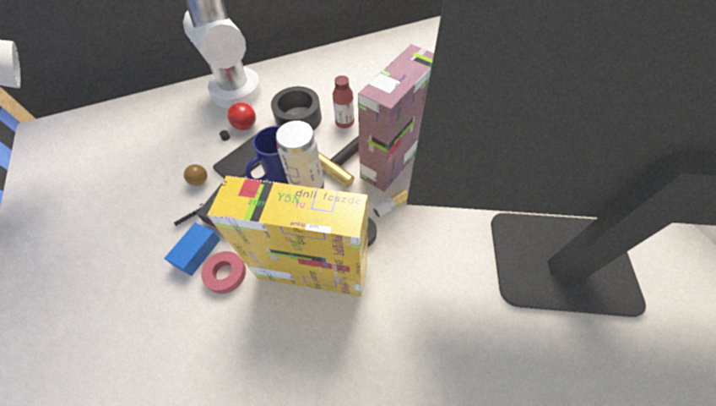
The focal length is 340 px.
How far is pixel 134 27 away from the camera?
0.80 meters

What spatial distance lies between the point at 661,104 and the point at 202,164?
714 mm

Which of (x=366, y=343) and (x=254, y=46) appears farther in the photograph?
(x=254, y=46)

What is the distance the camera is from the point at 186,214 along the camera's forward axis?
0.64 m

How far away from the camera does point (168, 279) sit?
1.861ft

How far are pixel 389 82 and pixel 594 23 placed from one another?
0.984ft

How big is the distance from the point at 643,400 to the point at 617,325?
99 millimetres

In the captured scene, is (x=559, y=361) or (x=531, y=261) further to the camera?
(x=531, y=261)

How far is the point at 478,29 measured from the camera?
9.77 inches

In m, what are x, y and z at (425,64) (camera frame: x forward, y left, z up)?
(0.528, -0.105, 0.216)

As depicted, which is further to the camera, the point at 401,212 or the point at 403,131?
the point at 401,212

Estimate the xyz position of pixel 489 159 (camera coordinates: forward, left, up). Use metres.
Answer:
(0.366, -0.143, 0.047)

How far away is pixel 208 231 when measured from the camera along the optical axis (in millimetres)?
576

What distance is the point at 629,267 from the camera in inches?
21.66

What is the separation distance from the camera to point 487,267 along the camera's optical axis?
1.857 feet

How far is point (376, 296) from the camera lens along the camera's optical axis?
0.54 meters

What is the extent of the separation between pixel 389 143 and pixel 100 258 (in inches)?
21.27
